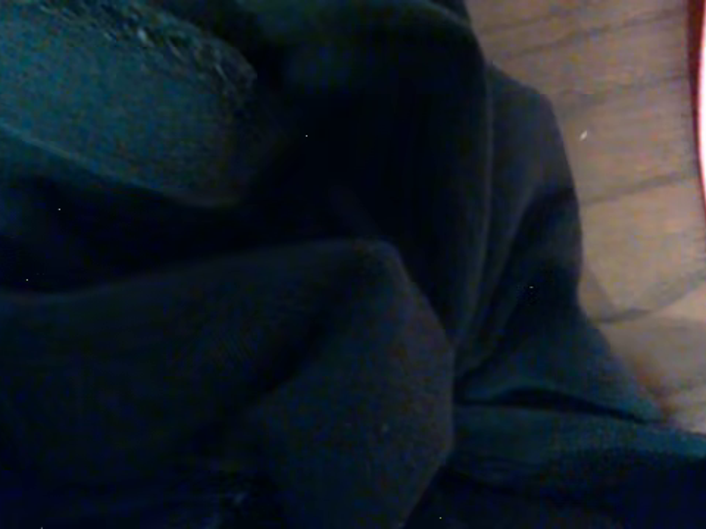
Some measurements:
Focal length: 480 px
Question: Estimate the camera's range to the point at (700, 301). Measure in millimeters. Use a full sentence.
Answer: The camera sees the point at (700, 301) at a depth of 99 millimetres.

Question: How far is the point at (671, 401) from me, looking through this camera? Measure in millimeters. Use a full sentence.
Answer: Looking through the camera, the point at (671, 401) is about 104 millimetres away.

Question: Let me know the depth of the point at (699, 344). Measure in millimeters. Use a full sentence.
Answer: The estimated depth of the point at (699, 344) from the camera is 101 millimetres.

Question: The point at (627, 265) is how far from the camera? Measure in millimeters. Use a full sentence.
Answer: The distance between the lens and the point at (627, 265) is 97 millimetres.

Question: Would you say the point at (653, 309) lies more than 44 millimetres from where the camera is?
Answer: Yes.

